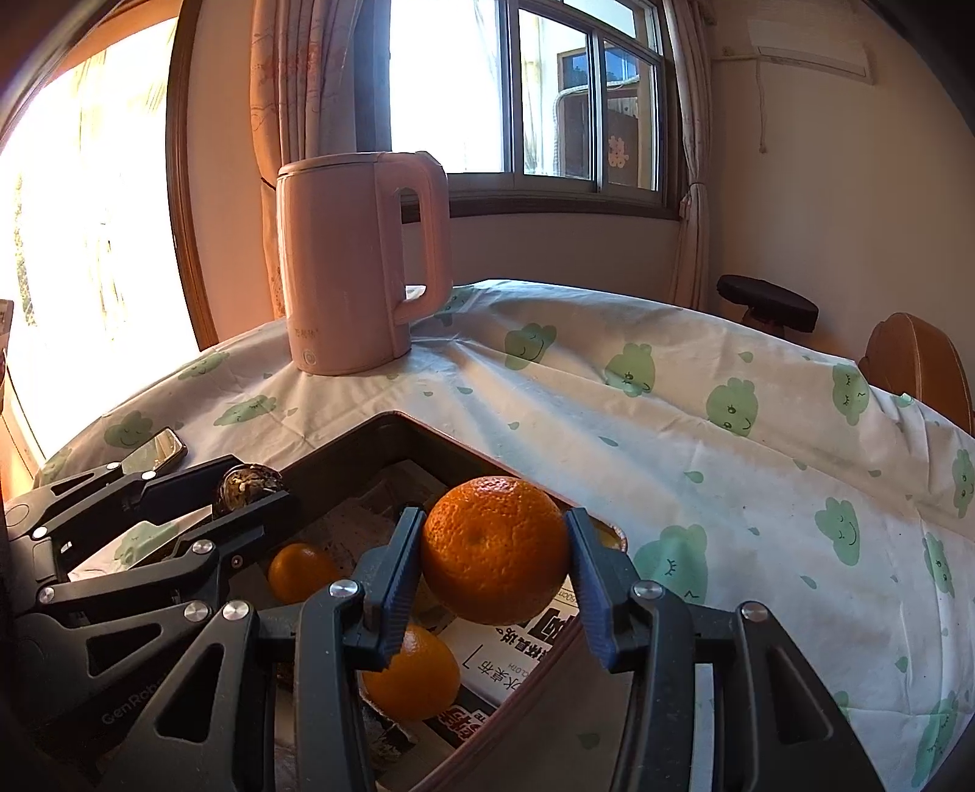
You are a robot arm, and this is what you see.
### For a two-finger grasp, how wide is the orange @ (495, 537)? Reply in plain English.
It's about 4.2 cm across.

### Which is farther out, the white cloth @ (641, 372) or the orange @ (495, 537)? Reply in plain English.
Probably the white cloth.

